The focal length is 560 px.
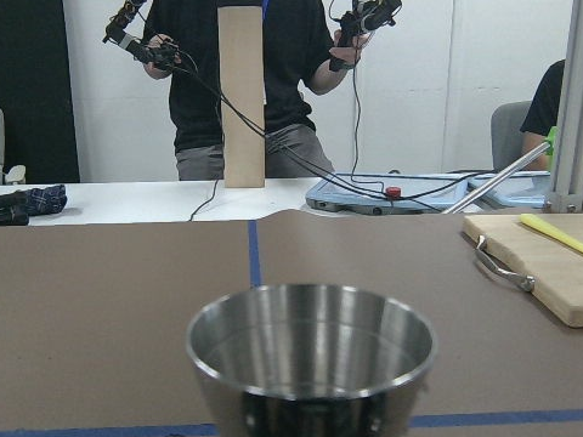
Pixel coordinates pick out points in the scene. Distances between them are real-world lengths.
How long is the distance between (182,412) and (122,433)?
0.037 meters

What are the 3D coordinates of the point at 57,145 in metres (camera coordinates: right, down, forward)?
(-0.989, -0.311, 2.338)

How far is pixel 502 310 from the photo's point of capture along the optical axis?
45.8cm

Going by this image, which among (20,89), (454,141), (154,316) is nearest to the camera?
(154,316)

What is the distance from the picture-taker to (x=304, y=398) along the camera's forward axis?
0.171 m

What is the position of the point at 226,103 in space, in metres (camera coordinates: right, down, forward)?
(-0.142, -0.251, 1.227)

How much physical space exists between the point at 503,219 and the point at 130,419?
0.465 metres

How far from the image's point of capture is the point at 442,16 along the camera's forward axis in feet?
8.197

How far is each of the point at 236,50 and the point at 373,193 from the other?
1.444ft

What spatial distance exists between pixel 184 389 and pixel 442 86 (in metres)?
2.462

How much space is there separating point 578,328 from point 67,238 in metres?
0.516

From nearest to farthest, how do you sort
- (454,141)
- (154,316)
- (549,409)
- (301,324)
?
(301,324)
(549,409)
(154,316)
(454,141)

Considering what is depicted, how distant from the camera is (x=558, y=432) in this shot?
0.315 m

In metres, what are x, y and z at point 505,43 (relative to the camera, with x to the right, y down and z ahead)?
(0.950, -0.780, 2.562)

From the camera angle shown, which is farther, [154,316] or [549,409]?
[154,316]

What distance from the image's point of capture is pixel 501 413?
0.331m

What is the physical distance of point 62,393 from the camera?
1.129ft

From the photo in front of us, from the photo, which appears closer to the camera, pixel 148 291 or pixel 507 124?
pixel 148 291

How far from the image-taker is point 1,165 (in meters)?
2.257

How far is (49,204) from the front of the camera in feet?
3.541

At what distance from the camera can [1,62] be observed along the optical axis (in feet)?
7.285

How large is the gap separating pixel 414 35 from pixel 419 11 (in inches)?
4.00
